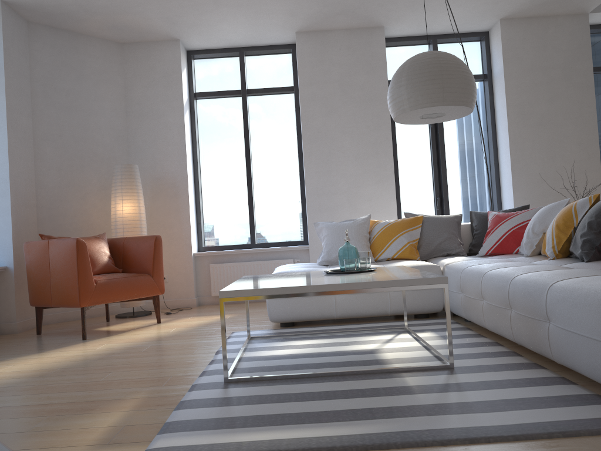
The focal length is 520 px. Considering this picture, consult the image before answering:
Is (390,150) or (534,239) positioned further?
(390,150)

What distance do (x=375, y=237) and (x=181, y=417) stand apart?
9.64 ft

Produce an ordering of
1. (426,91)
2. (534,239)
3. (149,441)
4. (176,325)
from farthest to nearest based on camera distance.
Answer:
(176,325), (534,239), (426,91), (149,441)

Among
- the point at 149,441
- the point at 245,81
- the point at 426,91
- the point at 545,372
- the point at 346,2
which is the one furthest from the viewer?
the point at 245,81

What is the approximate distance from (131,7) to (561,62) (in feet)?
15.2

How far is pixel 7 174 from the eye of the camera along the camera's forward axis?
465 centimetres

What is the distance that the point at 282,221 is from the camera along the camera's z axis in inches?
246

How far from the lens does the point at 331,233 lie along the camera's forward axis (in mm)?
4671

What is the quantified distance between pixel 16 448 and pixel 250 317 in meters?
2.89

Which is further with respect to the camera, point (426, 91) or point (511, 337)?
point (426, 91)

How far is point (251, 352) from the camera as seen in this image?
10.2 ft

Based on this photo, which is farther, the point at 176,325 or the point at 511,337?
the point at 176,325

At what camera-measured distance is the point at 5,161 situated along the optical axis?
15.3ft

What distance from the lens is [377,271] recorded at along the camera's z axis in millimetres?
3122

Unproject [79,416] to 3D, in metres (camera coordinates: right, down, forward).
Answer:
(-0.91, 0.78, 2.14)

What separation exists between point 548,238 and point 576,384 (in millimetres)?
1556

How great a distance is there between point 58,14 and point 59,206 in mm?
1867

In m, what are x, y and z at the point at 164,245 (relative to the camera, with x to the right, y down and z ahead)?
(-1.51, 0.22, 5.78)

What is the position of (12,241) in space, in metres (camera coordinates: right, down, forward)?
(-2.57, 0.14, 4.63)

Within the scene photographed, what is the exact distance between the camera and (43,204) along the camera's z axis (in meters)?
5.14

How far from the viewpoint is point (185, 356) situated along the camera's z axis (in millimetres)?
3170

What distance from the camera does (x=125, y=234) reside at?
5206 millimetres

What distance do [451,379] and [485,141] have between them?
15.1ft
